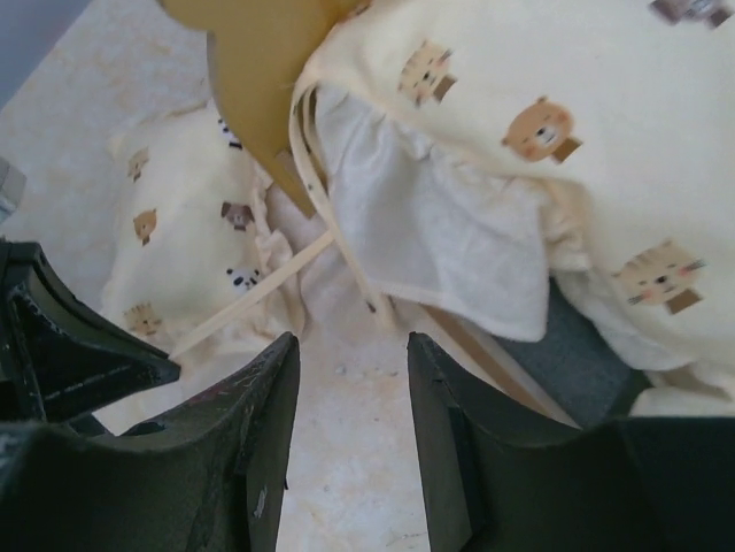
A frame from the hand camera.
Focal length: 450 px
Question: Work out how far the point at column 596, row 138 is from the camera's viewpoint.
(a) 104 mm (b) 185 mm
Answer: b

Question: How far apart, point to point, are the point at column 596, row 138 and the point at column 122, row 119?
(a) 476 mm (b) 235 mm
Answer: a

Question: Let me know whether the point at column 92, row 259 is farther from the camera than 900 mm.
(a) Yes (b) No
Answer: b

Question: how much further is the point at column 232, row 244 than the point at column 709, row 120 from the cam
(a) 95 mm (b) 195 mm
Answer: b

Question: what is distance of the point at column 122, row 119 to the camera
(a) 961 mm (b) 3881 mm (c) 478 mm (d) 1931 mm
Answer: c

Question: What's the distance between the point at column 92, row 259 and the point at column 232, row 244?
(a) 483 mm (b) 111 mm (c) 181 mm (d) 296 mm
Answer: c

Question: i need the depth for the point at column 269, row 300
(a) 357 mm (b) 511 mm
Answer: a

Question: how far away is the point at column 151, row 323 from the camera in this shot
(a) 358 mm (b) 164 mm (c) 242 mm
Answer: a

